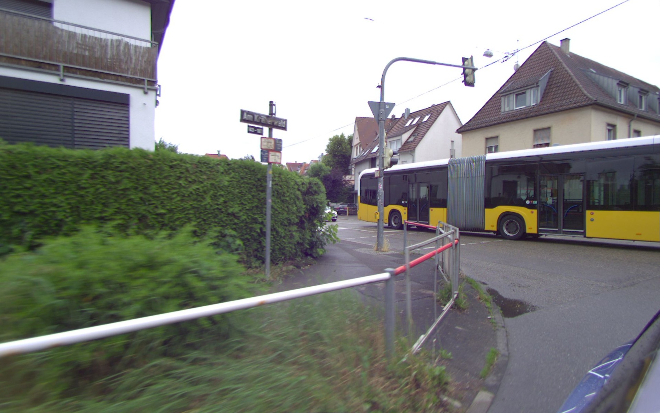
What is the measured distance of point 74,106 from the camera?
783cm

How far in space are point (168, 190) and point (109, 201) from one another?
29.3 inches

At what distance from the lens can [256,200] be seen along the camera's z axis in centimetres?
601

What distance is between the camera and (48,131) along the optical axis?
300 inches

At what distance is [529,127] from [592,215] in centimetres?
1645

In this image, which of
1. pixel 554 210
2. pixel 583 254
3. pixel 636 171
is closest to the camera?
pixel 583 254

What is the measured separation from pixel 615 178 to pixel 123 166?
15.5m

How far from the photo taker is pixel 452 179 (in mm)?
15071

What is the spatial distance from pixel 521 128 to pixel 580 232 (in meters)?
16.9

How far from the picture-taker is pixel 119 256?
4.61 metres

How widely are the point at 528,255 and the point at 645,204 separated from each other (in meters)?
4.46

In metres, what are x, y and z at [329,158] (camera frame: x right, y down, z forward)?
(0.75, -8.14, 65.87)

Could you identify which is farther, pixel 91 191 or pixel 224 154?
pixel 224 154

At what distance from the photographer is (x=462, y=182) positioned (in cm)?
1488

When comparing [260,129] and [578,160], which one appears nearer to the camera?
[260,129]

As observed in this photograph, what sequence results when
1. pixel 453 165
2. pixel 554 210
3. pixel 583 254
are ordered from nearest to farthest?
pixel 583 254 < pixel 554 210 < pixel 453 165

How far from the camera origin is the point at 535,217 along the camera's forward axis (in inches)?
487

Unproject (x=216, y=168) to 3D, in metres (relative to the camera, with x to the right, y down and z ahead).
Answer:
(-1.79, -0.54, 5.58)

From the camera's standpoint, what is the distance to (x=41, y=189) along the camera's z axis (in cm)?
410

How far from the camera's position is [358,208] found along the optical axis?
68.2 ft

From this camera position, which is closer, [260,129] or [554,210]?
[260,129]

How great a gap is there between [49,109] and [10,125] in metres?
0.76

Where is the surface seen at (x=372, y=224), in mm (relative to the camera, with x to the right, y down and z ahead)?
(2906, 1298, 20972)
